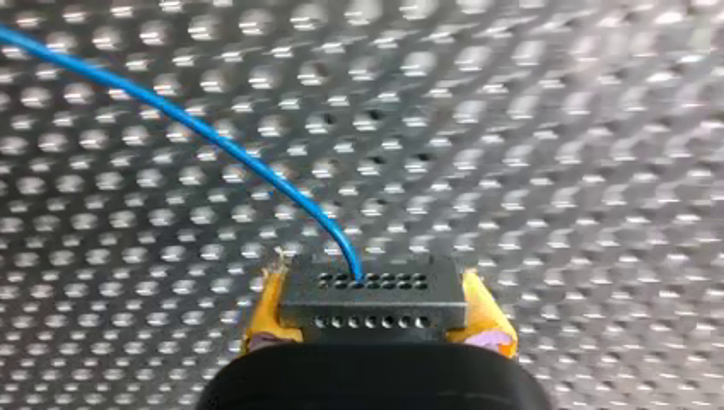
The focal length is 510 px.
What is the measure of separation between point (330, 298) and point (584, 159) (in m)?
0.14

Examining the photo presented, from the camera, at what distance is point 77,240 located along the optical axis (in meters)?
0.26

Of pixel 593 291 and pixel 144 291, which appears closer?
pixel 593 291

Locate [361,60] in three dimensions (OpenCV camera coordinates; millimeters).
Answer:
(-1, -61, 198)

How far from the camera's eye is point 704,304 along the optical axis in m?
0.24

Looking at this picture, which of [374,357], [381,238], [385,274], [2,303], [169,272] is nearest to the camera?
[374,357]

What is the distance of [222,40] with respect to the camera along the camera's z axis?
19.9 centimetres

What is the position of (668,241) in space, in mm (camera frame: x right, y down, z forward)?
(131, 10, 223)

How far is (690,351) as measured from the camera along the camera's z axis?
0.25 meters

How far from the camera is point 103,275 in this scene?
0.26m

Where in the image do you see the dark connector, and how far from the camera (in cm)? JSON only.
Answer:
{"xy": [373, 289], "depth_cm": 11.9}

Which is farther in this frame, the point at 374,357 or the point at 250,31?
the point at 250,31

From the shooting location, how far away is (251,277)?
0.837 feet

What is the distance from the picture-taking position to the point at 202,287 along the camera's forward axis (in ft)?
0.86

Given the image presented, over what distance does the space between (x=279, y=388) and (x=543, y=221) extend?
0.575 ft

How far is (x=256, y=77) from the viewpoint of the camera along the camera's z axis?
0.673 ft

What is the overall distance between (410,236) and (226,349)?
0.409 ft

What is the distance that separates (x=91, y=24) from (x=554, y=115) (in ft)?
0.60

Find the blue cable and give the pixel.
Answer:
[212, 135]
